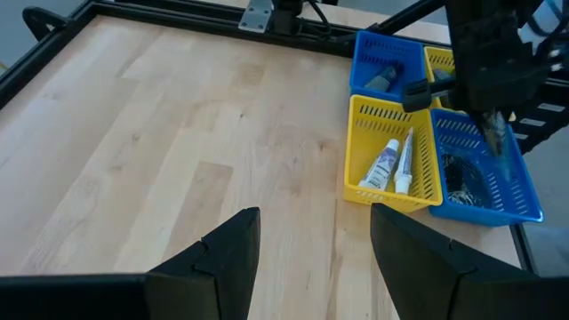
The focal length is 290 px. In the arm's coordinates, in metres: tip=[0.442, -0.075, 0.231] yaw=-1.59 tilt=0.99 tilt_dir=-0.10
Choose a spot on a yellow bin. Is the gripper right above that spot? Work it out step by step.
Yellow bin: at (380, 123)
Spot straight below the gripper: (270, 315)
Gap right in the image ≈ 0.150 m
Gap up in the image ≈ 0.252 m
Image right, in the arm's axes = (cos(yaw), sin(yaw)) = (cos(-1.59), sin(-1.59)) = (-0.019, -1.000)
Image up, in the arm's axes = (-sin(yaw), cos(yaw)) = (1.000, -0.019)
Move = gap right * image right + gap up * image up = 0.150 * (-0.019, -1.000) + 0.252 * (1.000, -0.019) = (0.249, -0.155) m
Goal = tip + move = (0.442, -0.075) + (0.249, -0.155) = (0.691, -0.230) m
Length of the move = sqrt(0.249^2 + (-0.155)^2) = 0.293 m
Lined up (within 0.02 m)? 0.293 >= 0.02, so no
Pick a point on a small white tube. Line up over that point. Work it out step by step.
Small white tube: at (404, 177)
Spot straight below the gripper: (270, 315)
Gap right in the image ≈ 0.167 m
Gap up in the image ≈ 0.160 m
Image right, in the arm's axes = (cos(yaw), sin(yaw)) = (cos(-1.59), sin(-1.59)) = (-0.019, -1.000)
Image up, in the arm's axes = (-sin(yaw), cos(yaw)) = (1.000, -0.019)
Move = gap right * image right + gap up * image up = 0.167 * (-0.019, -1.000) + 0.160 * (1.000, -0.019) = (0.157, -0.170) m
Goal = tip + move = (0.442, -0.075) + (0.157, -0.170) = (0.599, -0.245) m
Length of the move = sqrt(0.157^2 + (-0.170)^2) = 0.231 m
Lined up before the move (within 0.02 m)? 0.231 >= 0.02, so no
